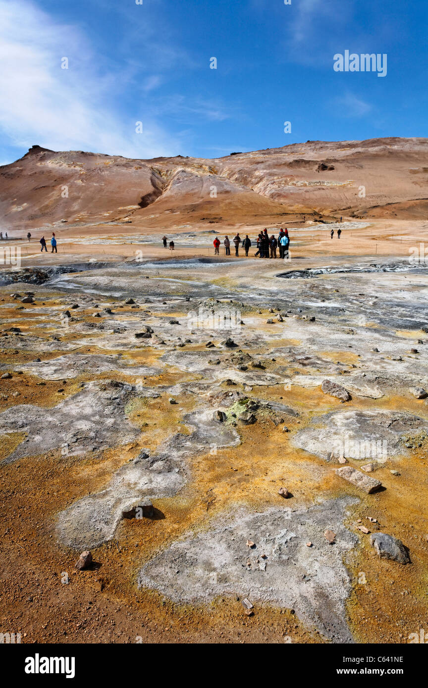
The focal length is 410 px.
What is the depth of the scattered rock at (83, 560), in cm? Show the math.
Opposite edges: (89, 550), (79, 570)
True size ≈ 17.4 cm
Apparent size = √((89 − 79)² + (570 − 550)²) = 22 px
Depth = focal length × true size ÷ apparent size = 410 × 17.4 ÷ 22 = 324.3 cm
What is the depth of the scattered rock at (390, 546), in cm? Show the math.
Opposite edges: (370, 542), (408, 553)
True size ≈ 32.5 cm
Apparent size = √((408 − 370)² + (553 − 542)²) = 40 px
Depth = focal length × true size ÷ apparent size = 410 × 32.5 ÷ 40 = 333.1 cm
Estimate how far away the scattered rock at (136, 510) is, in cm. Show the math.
Opposite edges: (122, 511), (153, 508)
True size ≈ 29.1 cm
Apparent size = √((153 − 122)² + (511 − 508)²) = 31 px
Depth = focal length × true size ÷ apparent size = 410 × 29.1 ÷ 31 = 384.9 cm
